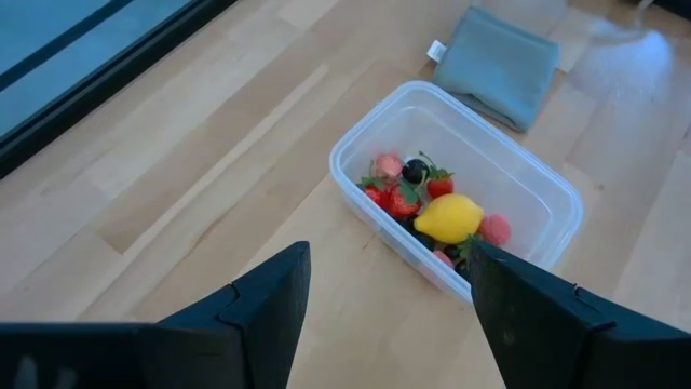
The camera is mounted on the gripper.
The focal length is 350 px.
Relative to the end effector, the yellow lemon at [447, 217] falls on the right.
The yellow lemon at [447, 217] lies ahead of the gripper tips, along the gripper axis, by 182mm.
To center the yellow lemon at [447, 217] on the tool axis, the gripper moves 75mm right and 64mm down.
